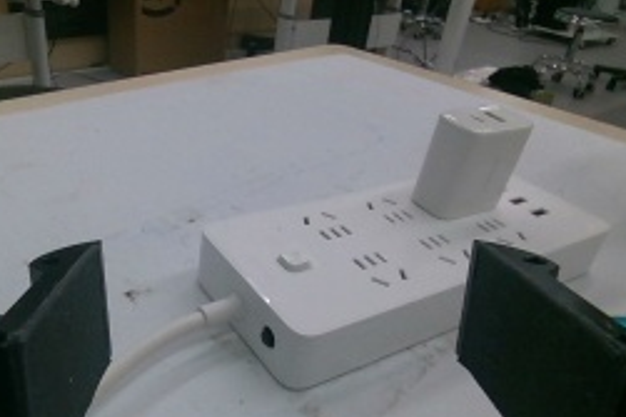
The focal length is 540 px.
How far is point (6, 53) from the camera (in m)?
1.801
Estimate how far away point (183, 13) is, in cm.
283.2
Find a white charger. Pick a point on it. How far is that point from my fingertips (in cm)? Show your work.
Where the fingertips would meet: at (286, 302), depth ≈ 11.2 cm
White charger: at (480, 136), depth ≈ 25.3 cm
Ahead = object depth - fingertip depth = 25.3 - 11.2 = 14.1 cm
Right of the fingertips ≈ 10.5 cm
Down from the fingertips ≈ -7.0 cm
Straight-line distance = sqrt(ahead^2 + right^2 + down^2) = sqrt(14.1^2 + 10.5^2 + (-7.0)^2) = 18.9 cm
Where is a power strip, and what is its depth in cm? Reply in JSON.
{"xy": [340, 268], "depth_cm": 23.3}
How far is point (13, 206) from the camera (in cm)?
30.9
